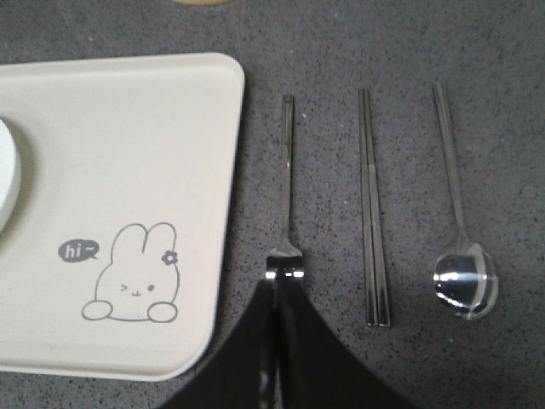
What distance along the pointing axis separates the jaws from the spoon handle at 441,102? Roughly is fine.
Close to 23 cm.
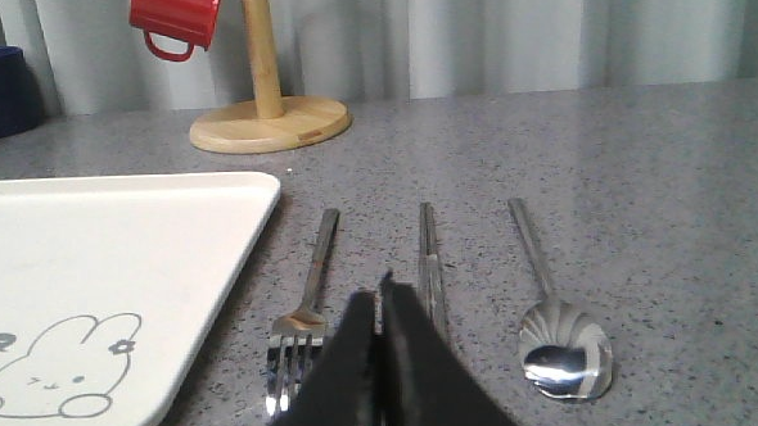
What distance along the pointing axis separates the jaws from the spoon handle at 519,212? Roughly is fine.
Close to 26 cm.
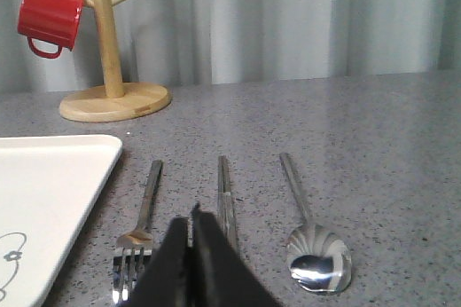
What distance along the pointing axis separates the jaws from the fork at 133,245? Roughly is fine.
Close to 12 cm.
